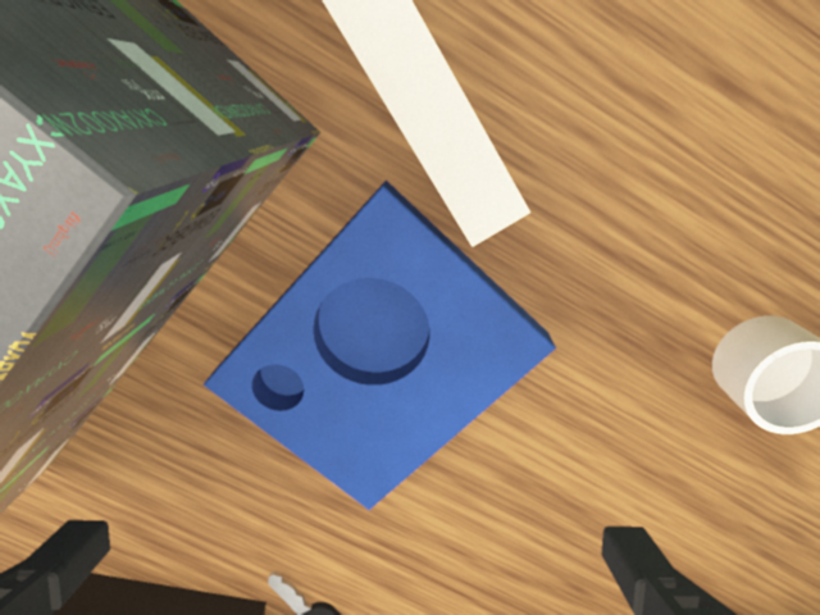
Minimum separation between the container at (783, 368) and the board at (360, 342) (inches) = 2
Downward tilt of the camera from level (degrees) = 69
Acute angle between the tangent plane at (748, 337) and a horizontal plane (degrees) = 90
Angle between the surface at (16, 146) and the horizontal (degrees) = 0
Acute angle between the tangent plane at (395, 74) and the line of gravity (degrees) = 90
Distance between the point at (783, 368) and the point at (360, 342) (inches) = 6
